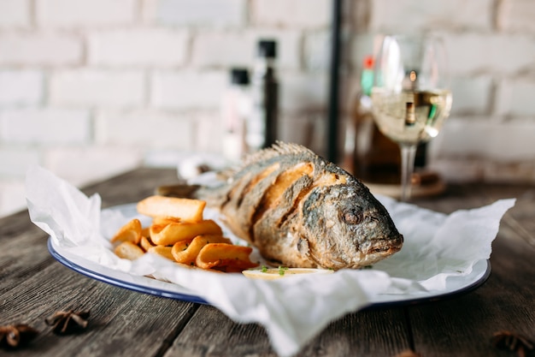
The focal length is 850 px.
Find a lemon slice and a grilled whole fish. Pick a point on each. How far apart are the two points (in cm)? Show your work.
Lemon slice: at (281, 272), depth ≈ 57.9 cm
Grilled whole fish: at (302, 211), depth ≈ 63.1 cm
Gap across the image ≈ 4.3 cm
Depth gap = 63.1 − 57.9 = 5.2 cm
Straight-line distance = √(gap across the image² + depth gap²) = √(4.3² + 5.2²) = 6.7 cm
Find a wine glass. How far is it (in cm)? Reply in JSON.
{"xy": [411, 94], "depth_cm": 81.7}
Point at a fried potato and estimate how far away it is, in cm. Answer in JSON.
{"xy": [183, 231], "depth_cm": 63.3}
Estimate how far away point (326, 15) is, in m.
1.21
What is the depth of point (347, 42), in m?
1.22
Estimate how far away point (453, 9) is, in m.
1.18
